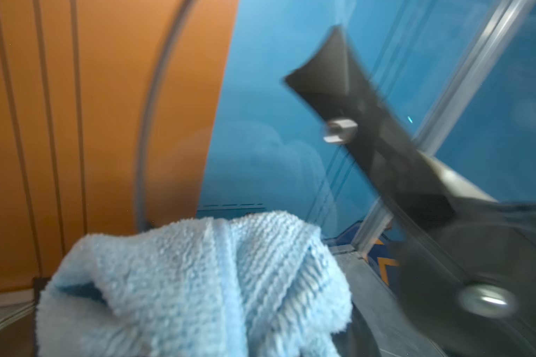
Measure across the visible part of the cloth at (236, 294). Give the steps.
Actual span: about 9.6 cm
Endpoints: (40, 294), (351, 294)
Apparent span = 351 - 40 = 311 px
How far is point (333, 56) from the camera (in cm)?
12.9
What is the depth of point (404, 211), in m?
0.12
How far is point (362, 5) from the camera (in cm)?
41.5
